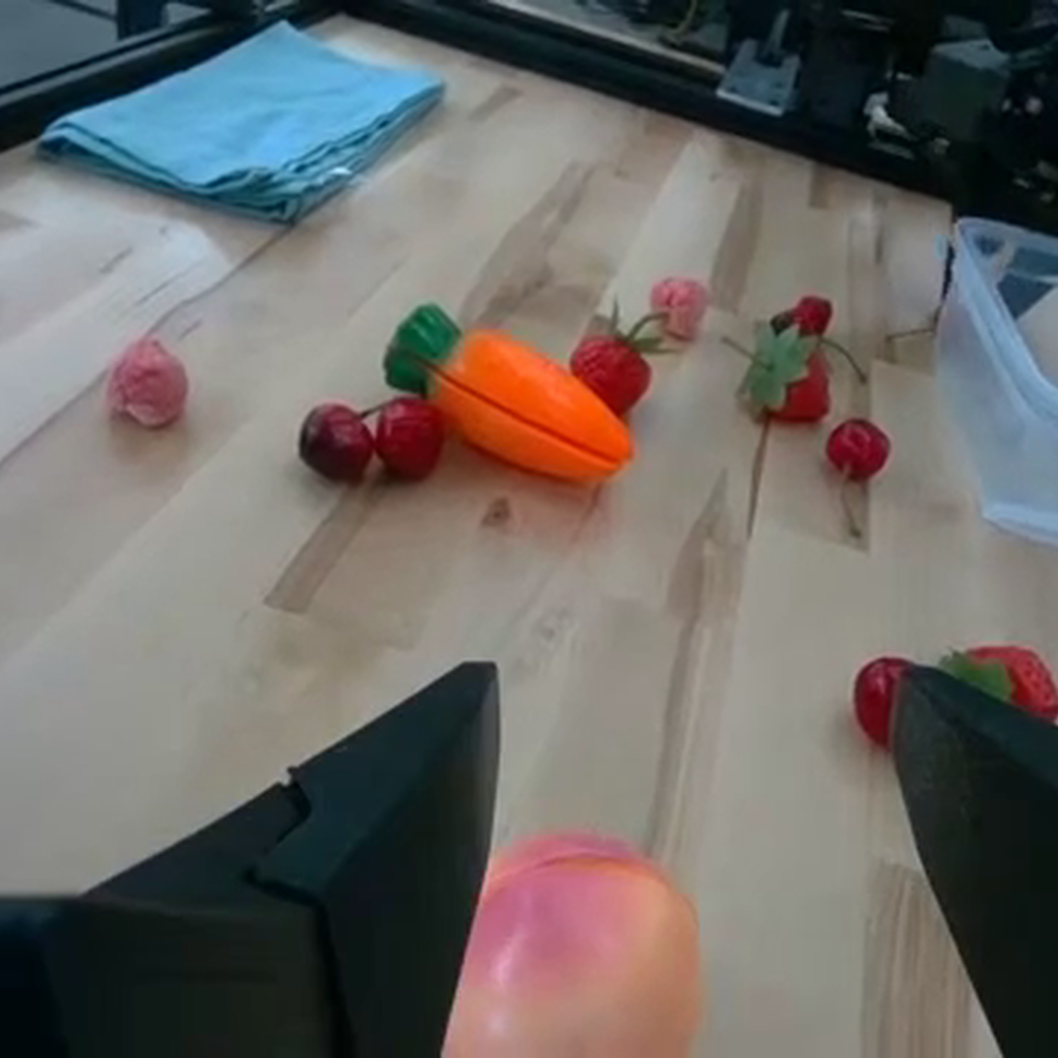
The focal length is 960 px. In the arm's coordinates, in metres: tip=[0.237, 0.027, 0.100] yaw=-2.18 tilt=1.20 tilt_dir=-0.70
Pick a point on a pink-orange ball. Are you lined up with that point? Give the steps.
Pink-orange ball: pixel (568, 941)
Where the gripper would land if lowered vertically: (550, 1042)
Gap right in the picture ≈ 0.002 m
Gap up in the picture ≈ 0.016 m
Picture right, in the arm's axes = (cos(yaw), sin(yaw)) = (cos(-2.18), sin(-2.18)) = (-0.572, -0.820)
Picture up, in the arm's axes = (-sin(yaw), cos(yaw)) = (0.820, -0.572)
Move = gap right × picture right + gap up × picture up = 0.002 × (-0.572, -0.820) + 0.016 × (0.820, -0.572) = (0.012, -0.011) m
Target = tip + move = (0.237, 0.027) + (0.012, -0.011) = (0.249, 0.016) m
Length of the move = √(0.012² + (-0.011)²) = 0.016 m
Lined up (within 0.02 m)? 0.016 < 0.02, so yes
